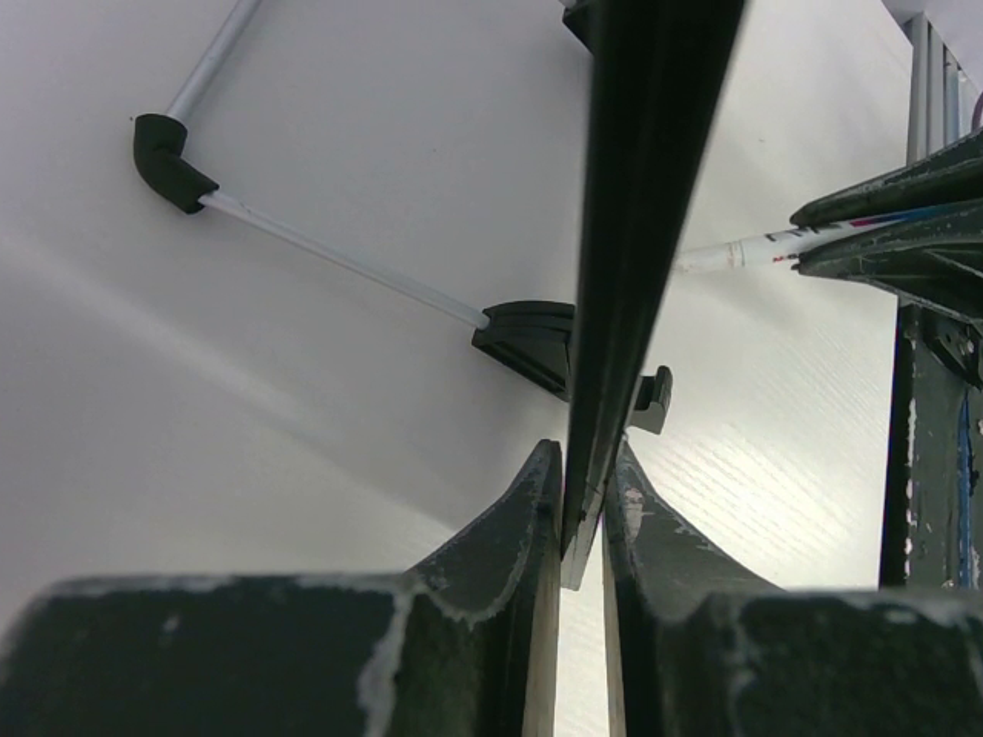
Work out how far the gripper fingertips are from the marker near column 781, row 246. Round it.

approximately 12 centimeters

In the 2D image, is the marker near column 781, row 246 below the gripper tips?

no

